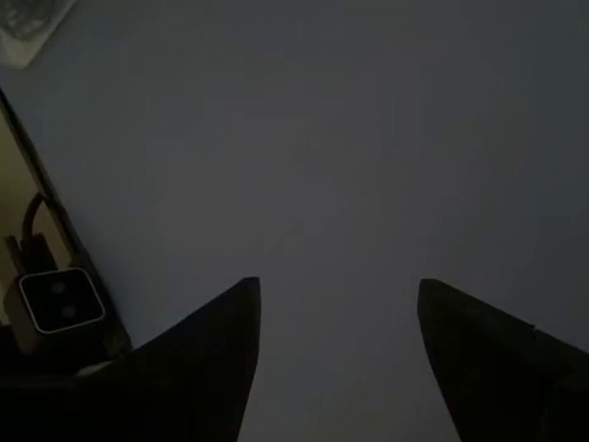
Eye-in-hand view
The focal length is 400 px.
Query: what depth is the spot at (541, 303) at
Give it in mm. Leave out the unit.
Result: 155
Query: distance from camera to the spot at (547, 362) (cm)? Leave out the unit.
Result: 6.0
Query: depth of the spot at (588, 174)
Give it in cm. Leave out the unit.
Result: 14.7
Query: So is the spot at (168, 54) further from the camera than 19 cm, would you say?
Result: Yes.
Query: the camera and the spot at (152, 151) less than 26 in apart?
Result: Yes.
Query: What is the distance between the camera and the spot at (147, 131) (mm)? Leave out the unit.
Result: 264
